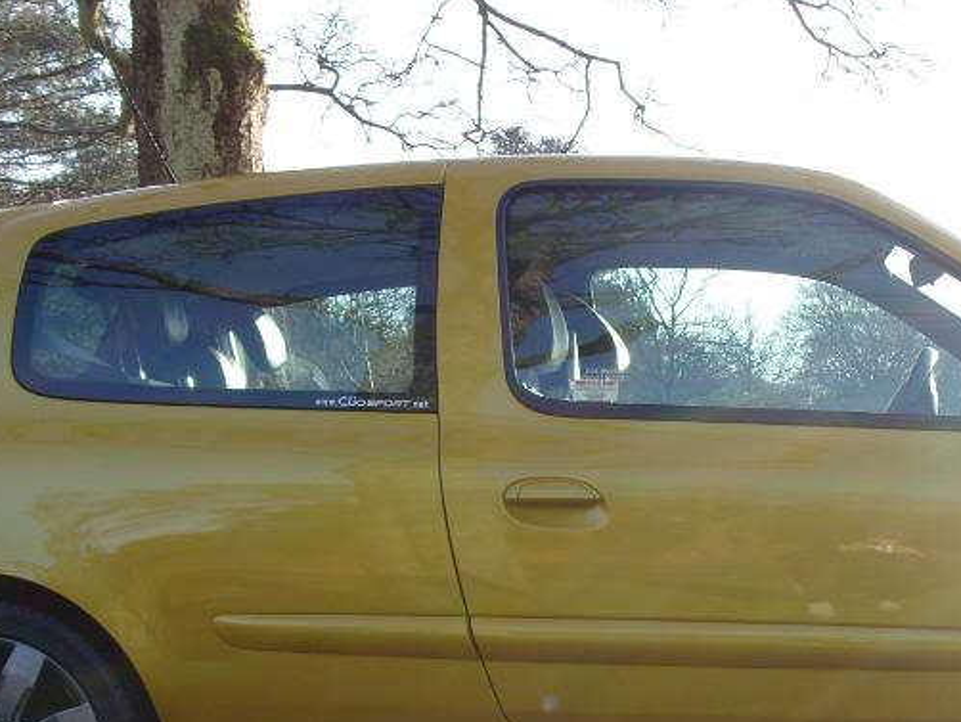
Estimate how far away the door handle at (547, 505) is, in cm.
340.8
